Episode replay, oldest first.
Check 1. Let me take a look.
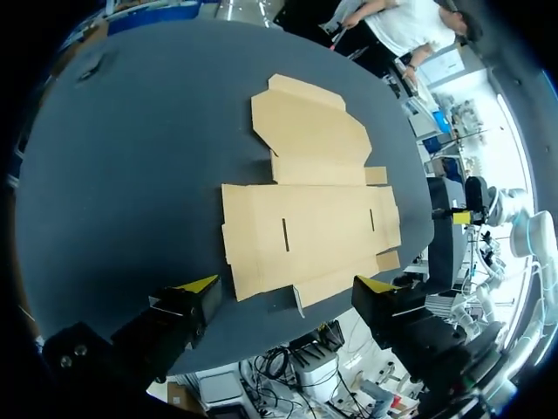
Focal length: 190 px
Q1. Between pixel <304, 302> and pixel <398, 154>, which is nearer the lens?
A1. Pixel <304, 302>.

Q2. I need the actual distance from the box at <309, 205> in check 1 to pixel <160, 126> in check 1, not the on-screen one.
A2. 24.4 cm.

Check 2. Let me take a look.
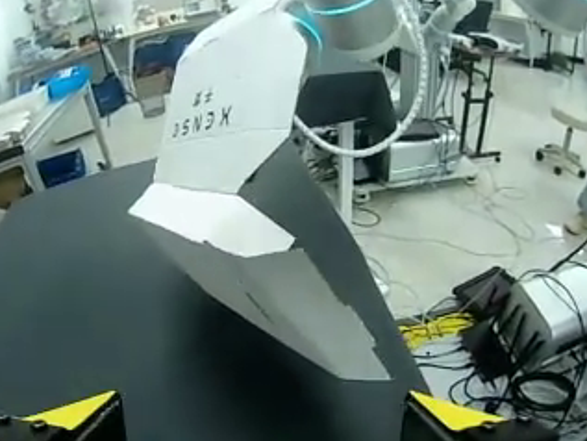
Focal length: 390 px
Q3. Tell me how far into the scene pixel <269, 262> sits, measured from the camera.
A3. 20.1 cm.

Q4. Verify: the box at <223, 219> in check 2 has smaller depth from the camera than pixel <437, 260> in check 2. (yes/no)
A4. Yes.

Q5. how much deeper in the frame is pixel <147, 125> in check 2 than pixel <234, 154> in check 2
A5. 294.2 cm.

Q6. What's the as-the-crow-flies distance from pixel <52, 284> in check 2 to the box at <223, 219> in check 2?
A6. 46.0 cm.

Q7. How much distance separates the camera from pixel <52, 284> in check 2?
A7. 53.0 cm.

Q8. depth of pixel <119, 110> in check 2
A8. 371.8 cm.

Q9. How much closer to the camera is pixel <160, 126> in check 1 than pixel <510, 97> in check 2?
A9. 310.4 cm.

